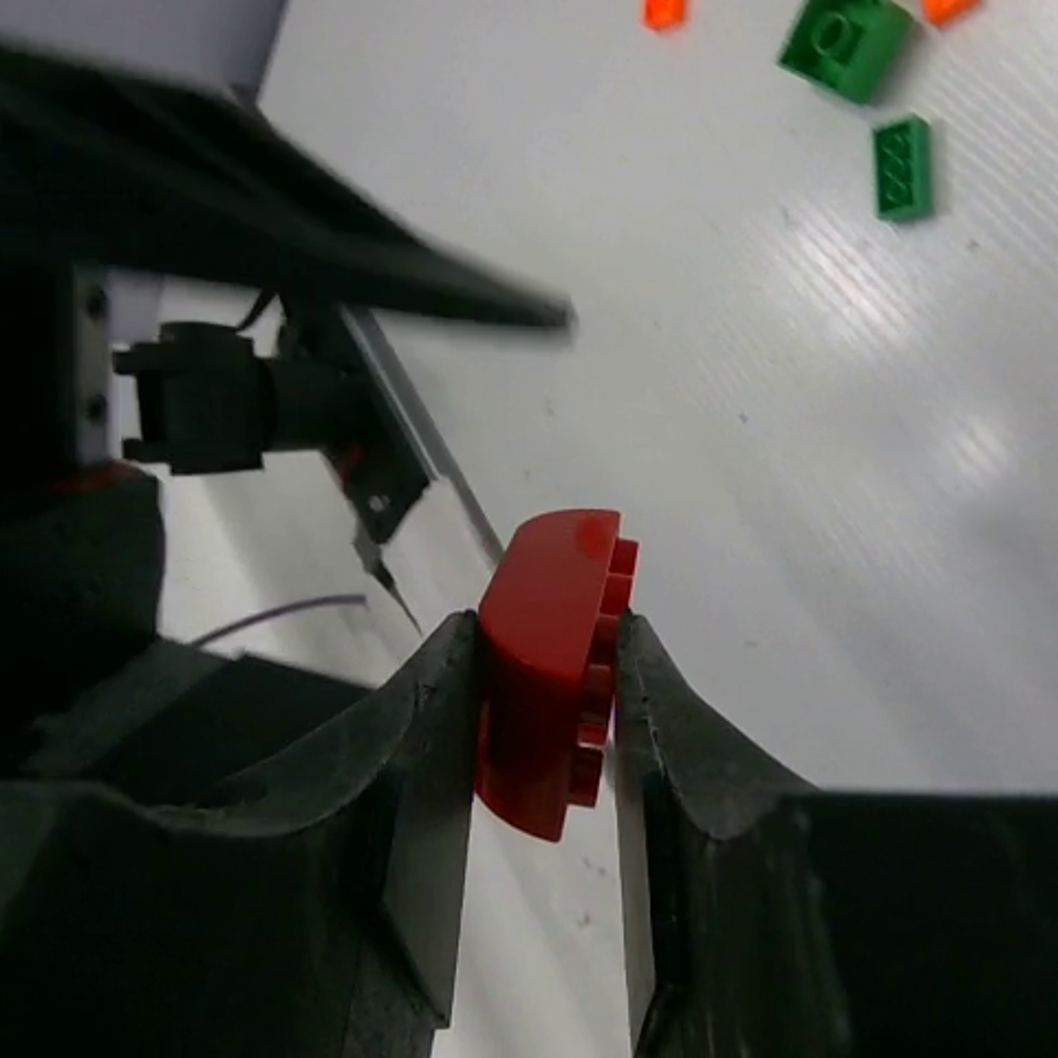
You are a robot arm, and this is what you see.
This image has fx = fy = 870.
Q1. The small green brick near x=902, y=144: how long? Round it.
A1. 4 cm.

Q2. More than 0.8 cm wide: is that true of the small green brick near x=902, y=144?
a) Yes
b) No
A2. a) Yes

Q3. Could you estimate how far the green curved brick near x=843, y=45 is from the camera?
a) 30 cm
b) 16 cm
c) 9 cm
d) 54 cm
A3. a) 30 cm

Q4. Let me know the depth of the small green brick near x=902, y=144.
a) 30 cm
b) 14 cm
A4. a) 30 cm

